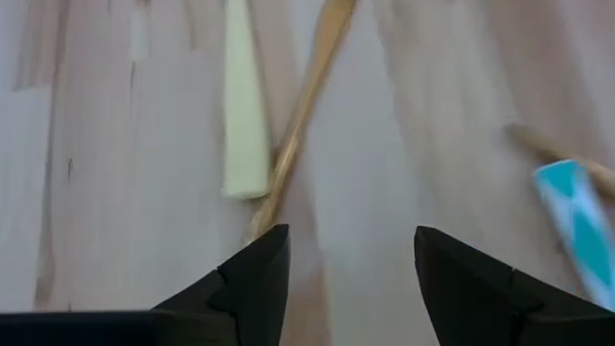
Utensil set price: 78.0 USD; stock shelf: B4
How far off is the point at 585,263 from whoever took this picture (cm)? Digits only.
12.7
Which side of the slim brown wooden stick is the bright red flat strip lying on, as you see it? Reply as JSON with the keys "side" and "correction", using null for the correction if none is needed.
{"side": "left", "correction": "The flat strip is pale green, not bright red."}
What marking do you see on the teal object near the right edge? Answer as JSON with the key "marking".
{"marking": "white geometric patches"}
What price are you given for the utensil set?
78.0 USD
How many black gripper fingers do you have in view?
Two black gripper fingers are in view.
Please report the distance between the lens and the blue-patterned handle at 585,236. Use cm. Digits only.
12.8
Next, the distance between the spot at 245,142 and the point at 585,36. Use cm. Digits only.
16.6
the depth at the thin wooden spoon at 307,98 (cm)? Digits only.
17.1
